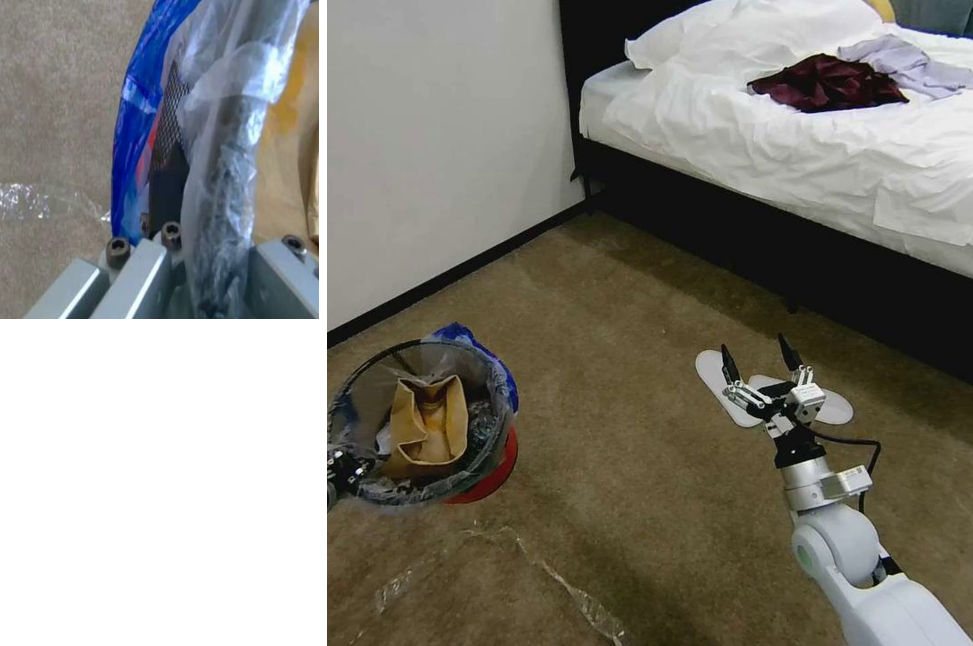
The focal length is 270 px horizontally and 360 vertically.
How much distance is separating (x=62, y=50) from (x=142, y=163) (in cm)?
40.5

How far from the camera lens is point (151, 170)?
0.479 ft

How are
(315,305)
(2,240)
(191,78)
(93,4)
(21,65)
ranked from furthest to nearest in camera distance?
(93,4) > (21,65) > (2,240) > (191,78) > (315,305)

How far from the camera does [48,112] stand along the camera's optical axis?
18.36 inches

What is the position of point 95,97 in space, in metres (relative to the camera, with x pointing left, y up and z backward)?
(0.119, 0.086, -0.505)

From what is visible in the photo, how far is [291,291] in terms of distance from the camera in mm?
74

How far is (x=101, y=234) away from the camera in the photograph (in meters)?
0.48

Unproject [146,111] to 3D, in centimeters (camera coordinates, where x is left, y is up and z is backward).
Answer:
(0.7, 2.1, -15.5)

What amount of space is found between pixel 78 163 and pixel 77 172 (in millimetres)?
12

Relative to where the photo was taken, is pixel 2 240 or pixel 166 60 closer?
pixel 166 60

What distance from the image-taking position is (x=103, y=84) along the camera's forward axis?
1.689 feet

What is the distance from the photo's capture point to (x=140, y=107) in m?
0.16

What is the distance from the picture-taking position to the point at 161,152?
0.14 m

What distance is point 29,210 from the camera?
1.427 ft

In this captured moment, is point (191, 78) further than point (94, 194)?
No

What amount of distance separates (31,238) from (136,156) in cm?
34.9

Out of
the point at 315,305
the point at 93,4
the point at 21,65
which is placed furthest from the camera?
the point at 93,4

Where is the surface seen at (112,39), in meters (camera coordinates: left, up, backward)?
(0.094, 0.176, -0.534)

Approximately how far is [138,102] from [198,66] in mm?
42

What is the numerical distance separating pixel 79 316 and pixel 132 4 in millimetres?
559

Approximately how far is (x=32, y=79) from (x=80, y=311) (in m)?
0.45

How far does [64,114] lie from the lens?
47.8 cm

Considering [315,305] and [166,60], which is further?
[166,60]
